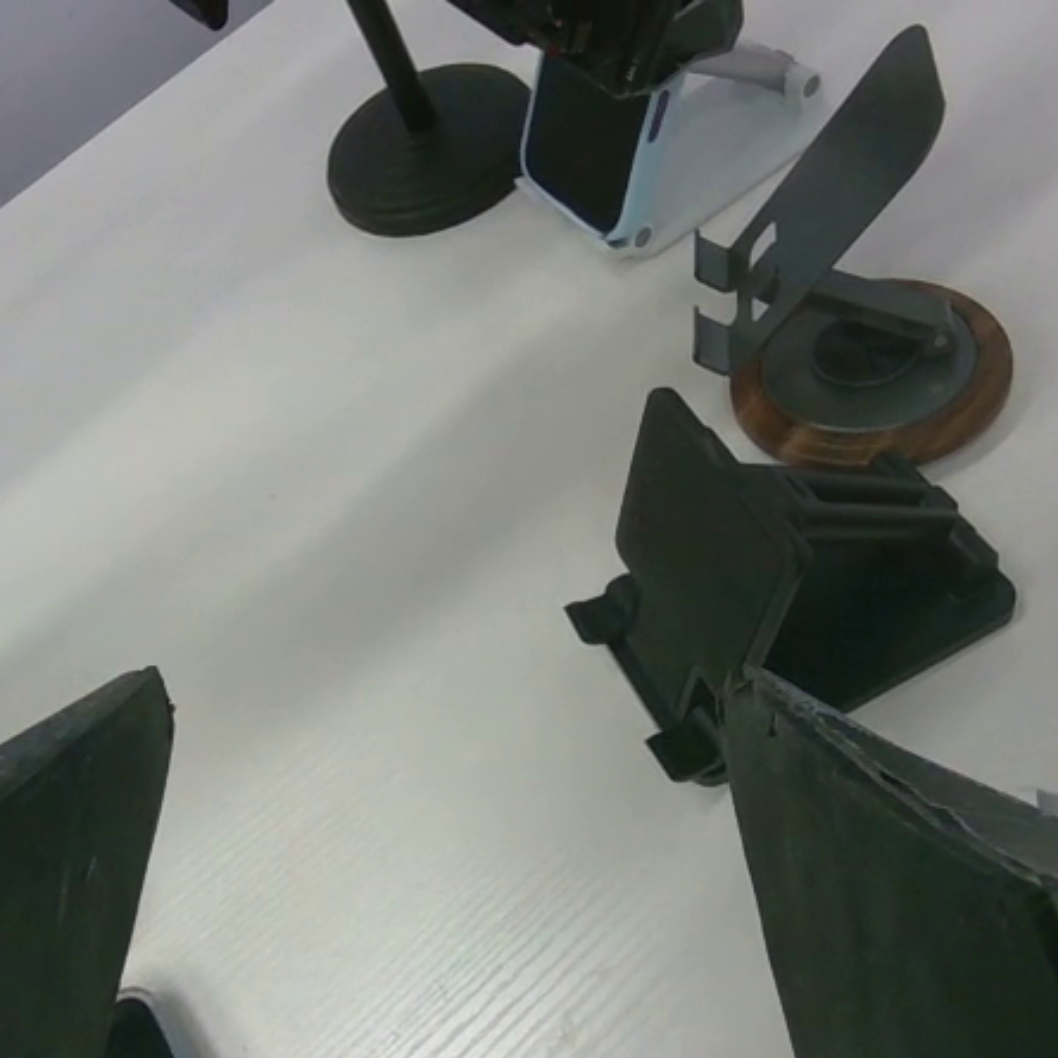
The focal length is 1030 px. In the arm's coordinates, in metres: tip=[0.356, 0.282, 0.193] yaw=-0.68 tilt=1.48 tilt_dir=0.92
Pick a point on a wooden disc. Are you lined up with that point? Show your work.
Wooden disc: at (987, 391)
Spot straight below the gripper: (625, 970)
Offset right in the image: about 0.140 m
Offset up in the image: about 0.171 m
Image right, in the arm's axes = (cos(yaw), sin(yaw)) = (cos(-0.68), sin(-0.68)) = (0.778, -0.629)
Image up, in the arm's axes = (-sin(yaw), cos(yaw)) = (0.629, 0.778)
Move = offset right * image right + offset up * image up = 0.140 * (0.778, -0.629) + 0.171 * (0.629, 0.778) = (0.216, 0.045) m
Target = tip + move = (0.356, 0.282) + (0.216, 0.045) = (0.572, 0.327) m
Distance to move = sqrt(0.216^2 + 0.045^2) = 0.221 m
Lined up (within 0.02 m)? 0.221 >= 0.02, so no
